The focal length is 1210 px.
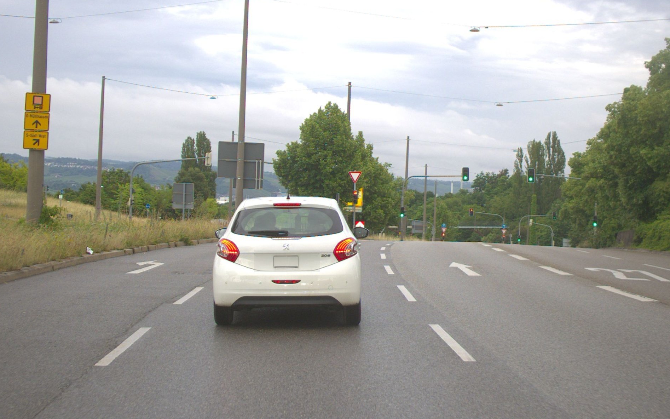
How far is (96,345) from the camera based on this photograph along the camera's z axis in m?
12.0

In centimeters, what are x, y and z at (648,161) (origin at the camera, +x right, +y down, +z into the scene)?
(1402, -211, 5422)

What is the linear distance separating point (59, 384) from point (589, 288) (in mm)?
12092

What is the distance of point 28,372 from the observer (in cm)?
1034

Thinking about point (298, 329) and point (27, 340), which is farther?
point (298, 329)

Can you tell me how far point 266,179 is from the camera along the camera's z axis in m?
60.8

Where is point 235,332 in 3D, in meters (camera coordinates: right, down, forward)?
(-1.08, 1.32, 13.12)

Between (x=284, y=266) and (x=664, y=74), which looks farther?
(x=664, y=74)

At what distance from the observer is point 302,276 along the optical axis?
12574mm

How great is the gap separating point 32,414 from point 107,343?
4.07 m

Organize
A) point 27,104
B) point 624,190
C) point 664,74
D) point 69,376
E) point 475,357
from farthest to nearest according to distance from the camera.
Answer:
point 624,190, point 664,74, point 27,104, point 475,357, point 69,376

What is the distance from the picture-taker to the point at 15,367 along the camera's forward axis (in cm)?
1063

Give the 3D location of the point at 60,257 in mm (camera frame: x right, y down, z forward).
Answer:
(-5505, 947, 24289)

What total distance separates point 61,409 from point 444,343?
4905 millimetres

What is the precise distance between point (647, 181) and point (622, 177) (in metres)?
9.74

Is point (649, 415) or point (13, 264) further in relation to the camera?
point (13, 264)

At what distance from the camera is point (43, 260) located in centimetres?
2331

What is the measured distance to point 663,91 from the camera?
63.1 m

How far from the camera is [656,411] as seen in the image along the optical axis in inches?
344

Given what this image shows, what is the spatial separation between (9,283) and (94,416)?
39.7 ft

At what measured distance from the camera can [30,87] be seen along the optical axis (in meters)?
29.2

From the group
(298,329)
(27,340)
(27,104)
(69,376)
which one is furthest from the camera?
(27,104)

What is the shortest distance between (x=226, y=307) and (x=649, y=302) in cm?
732
